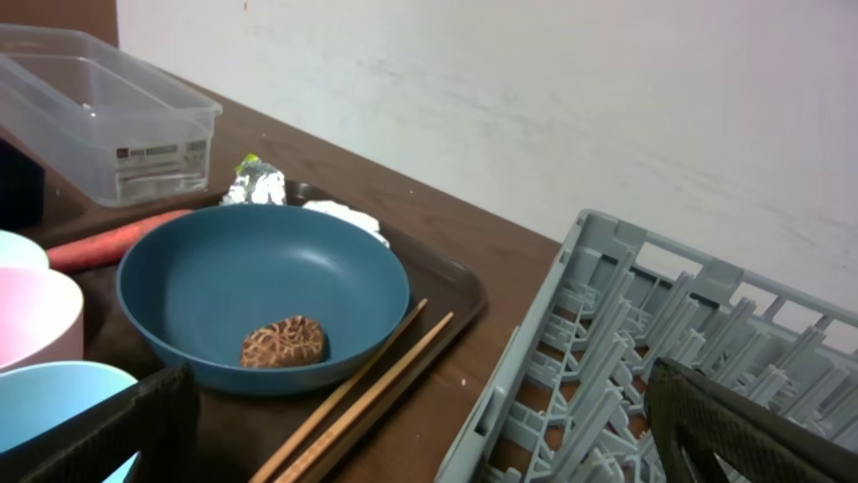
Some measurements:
Viewed in portrait after an anticlockwise quarter-turn, does the carrot lie toward the top or bottom?
[1] bottom [2] top
1
Which way should the carrot slide to get farther from the centre of the photo, right or left?
[1] left [2] right
1
